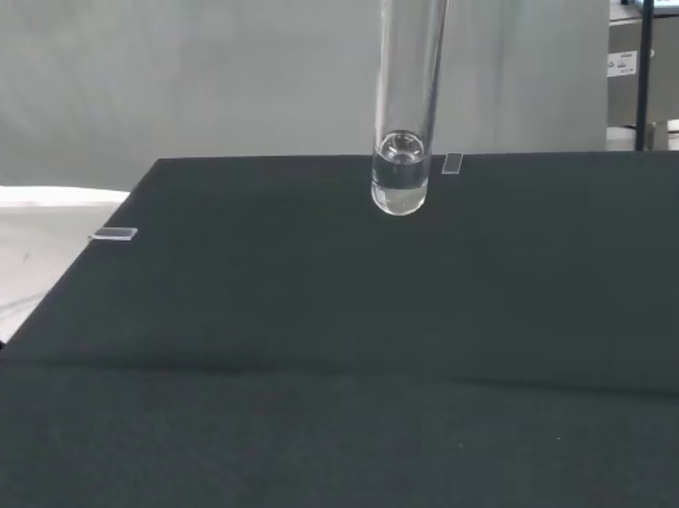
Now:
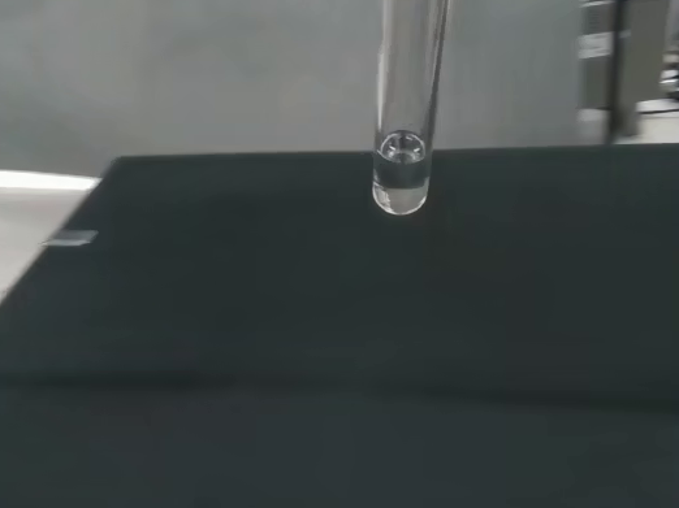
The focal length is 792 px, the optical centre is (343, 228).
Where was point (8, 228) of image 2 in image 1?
[41, 239]
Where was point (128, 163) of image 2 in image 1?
[168, 165]
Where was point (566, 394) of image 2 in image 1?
[601, 381]
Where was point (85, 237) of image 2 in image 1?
[126, 234]
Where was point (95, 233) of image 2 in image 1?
[136, 230]
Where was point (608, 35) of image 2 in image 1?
[634, 54]
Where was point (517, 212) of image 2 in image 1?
[549, 211]
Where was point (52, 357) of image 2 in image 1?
[99, 343]
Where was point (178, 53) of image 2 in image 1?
[211, 69]
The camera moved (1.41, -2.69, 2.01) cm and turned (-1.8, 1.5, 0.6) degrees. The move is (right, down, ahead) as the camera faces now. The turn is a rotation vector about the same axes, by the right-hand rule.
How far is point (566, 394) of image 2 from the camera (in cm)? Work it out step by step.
In image 1: (601, 381)
Lens distortion: small
Without the rotation = (601, 381) rotated by (1.8, -1.5, -0.6) degrees = (578, 352)
Parallax in y = 352 - 394 = -42 px
Pixels from centre = 352 - 228 = 124 px
Depth = (focal length * move down - pixels from centre * move ahead) / parallax = (792 * (-2.69) - 124 * 2.01) / (-42) = (-2130.48 - 249.24) / (-42) = -2379.72 / (-42) = 56.7 cm
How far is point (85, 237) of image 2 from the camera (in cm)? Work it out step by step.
In image 1: (126, 234)
Lens distortion: small
Without the rotation = (126, 234) rotated by (1.8, -1.5, -0.6) degrees = (103, 211)
Parallax in y = 211 - 237 = -26 px
Pixels from centre = 211 - 228 = -17 px
Depth = (focal length * move down - pixels from centre * move ahead) / parallax = (792 * (-2.69) - (-17) * 2.01) / (-26) = (-2130.48 - (-34.17)) / (-26) = -2096.31 / (-26) = 80.6 cm
